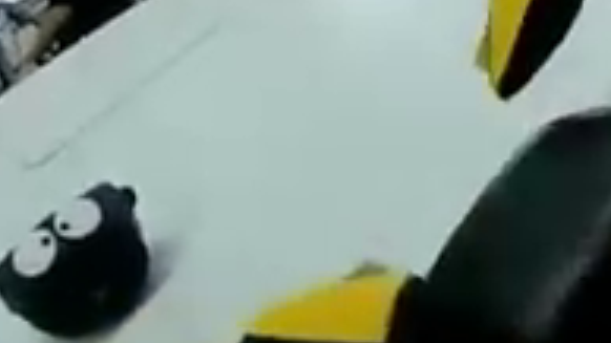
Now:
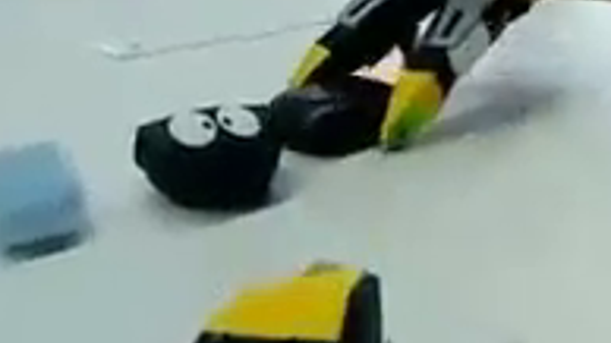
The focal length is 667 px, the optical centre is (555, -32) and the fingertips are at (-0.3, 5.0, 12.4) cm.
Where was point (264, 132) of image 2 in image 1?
[106, 219]
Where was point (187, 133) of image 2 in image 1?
[30, 262]
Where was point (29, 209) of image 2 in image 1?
out of view
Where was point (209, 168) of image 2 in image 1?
[63, 290]
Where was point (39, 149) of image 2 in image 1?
out of view
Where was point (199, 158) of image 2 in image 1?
[51, 282]
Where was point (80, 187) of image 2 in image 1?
out of view
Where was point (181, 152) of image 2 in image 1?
[33, 285]
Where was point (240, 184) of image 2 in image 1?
[109, 285]
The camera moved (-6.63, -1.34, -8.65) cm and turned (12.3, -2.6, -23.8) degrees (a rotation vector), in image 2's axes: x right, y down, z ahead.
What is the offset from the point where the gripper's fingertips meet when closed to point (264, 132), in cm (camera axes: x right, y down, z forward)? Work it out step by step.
In image 1: (106, 219)
Lens distortion: too large to triangulate
Depth ≈ 28.0 cm
Right of the camera ≈ -13.4 cm
Down from the camera ≈ 7.6 cm
From the fingertips = (right, down, depth) - fingertips = (-13.4, 7.6, 28.0) - (-0.3, 5.0, 12.4) = (-13.1, 2.6, 15.6) cm
If I closed now, would that point be between the fingertips? no
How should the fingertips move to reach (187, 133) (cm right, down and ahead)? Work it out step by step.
In image 1: (30, 262)
Lens distortion: too large to triangulate
Depth ≈ 25.1 cm
Right of the camera ≈ -15.9 cm
Down from the camera ≈ 7.2 cm
From the fingertips = (right, down, depth) - fingertips = (-15.9, 7.2, 25.1) - (-0.3, 5.0, 12.4) = (-15.6, 2.2, 12.7) cm
If I closed now, would that point be between the fingertips? no
